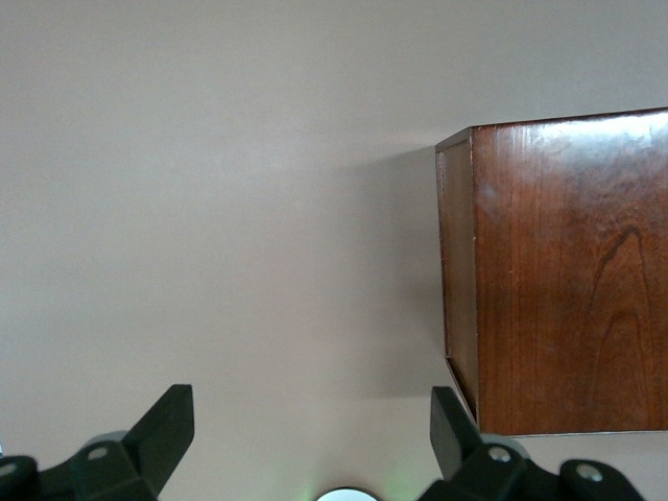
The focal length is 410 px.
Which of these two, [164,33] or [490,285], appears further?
[164,33]

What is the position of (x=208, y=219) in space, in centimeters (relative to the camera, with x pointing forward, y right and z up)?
(65.2, -20.8, 5.7)

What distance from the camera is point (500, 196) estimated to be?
40.8 cm

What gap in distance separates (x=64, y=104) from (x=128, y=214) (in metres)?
0.196

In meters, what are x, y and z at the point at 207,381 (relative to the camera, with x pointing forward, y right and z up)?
(0.701, -0.226, -0.220)

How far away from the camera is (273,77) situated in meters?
0.607

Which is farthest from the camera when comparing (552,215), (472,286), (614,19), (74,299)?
(74,299)

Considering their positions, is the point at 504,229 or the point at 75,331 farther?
the point at 75,331

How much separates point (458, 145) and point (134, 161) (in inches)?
19.68

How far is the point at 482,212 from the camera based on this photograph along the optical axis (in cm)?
41.2

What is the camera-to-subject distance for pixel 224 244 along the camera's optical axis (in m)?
0.657

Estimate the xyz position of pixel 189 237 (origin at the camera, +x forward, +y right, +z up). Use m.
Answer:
(0.659, -0.241, 0.029)

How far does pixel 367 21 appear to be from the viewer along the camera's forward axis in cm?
58.4

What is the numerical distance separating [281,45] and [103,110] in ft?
0.981

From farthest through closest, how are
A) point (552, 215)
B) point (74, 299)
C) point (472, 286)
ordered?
point (74, 299) → point (472, 286) → point (552, 215)

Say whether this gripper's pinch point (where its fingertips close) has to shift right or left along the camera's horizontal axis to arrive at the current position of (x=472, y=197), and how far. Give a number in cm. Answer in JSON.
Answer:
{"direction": "right", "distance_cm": 14.8}

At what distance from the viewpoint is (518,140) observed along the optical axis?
15.67 inches

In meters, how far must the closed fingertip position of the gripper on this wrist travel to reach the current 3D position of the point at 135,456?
0.070

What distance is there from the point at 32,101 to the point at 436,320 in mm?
734

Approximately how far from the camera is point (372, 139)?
61.2 centimetres

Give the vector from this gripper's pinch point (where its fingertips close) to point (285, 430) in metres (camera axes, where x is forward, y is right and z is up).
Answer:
(0.543, -0.081, -0.246)

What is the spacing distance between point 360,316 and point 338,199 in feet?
0.631

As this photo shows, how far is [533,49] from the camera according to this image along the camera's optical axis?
1.884 ft

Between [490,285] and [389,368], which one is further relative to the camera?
[389,368]

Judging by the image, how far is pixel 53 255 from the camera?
68.0cm

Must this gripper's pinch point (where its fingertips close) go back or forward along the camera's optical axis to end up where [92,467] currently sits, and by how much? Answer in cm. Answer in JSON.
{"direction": "back", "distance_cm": 6.1}

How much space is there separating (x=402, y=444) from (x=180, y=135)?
63.1 centimetres
